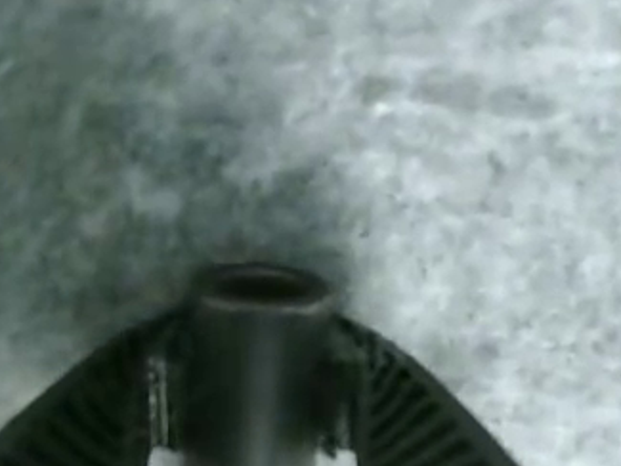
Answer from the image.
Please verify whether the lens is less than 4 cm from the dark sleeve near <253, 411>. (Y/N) N
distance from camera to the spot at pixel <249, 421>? That's 0.104 m.
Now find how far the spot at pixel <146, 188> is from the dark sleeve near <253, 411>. Straight line: 0.033 m.
